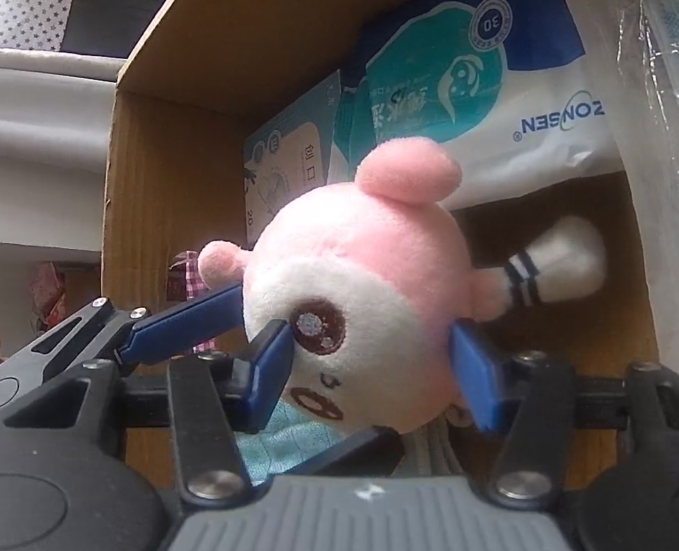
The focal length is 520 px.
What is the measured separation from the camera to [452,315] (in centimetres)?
15.6

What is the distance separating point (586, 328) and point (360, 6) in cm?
16.2

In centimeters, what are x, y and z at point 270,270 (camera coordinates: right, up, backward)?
(-2.2, 0.2, -16.4)

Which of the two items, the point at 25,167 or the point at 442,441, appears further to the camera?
the point at 25,167

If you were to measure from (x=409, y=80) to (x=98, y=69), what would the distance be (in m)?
1.16

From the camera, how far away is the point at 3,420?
67mm

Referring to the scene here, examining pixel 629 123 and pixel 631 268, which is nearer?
pixel 629 123

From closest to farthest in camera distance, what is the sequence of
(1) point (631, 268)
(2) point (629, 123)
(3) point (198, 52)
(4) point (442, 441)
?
(2) point (629, 123) → (1) point (631, 268) → (4) point (442, 441) → (3) point (198, 52)

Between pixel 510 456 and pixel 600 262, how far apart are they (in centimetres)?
11.0

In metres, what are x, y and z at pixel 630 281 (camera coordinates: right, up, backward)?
(0.094, -0.004, -0.152)

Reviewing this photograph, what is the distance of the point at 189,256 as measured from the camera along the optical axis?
32.1 cm

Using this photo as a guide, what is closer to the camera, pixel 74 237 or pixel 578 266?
pixel 578 266

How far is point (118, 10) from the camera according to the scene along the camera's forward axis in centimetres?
126.9

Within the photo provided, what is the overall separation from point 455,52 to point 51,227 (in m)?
1.20

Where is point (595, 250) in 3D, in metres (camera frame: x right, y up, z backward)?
(0.082, 0.006, -0.154)

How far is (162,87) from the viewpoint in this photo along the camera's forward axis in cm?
29.2

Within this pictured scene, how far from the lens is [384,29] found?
0.694 feet

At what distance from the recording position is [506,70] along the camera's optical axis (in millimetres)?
158

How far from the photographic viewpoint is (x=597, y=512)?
48mm

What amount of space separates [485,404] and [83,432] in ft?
0.25

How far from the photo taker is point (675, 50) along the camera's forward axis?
11.4 centimetres

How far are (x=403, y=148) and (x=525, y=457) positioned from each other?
0.351 ft

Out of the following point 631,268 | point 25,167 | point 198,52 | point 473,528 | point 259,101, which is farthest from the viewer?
point 25,167
